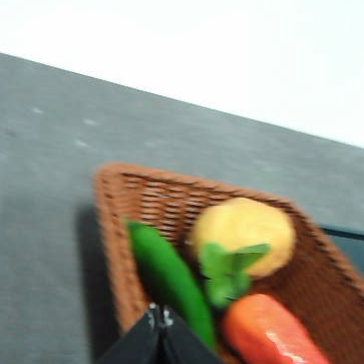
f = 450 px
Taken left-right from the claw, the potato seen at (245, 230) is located 6.1 centimetres to the right.
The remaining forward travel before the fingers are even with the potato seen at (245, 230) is 20.5 centimetres.
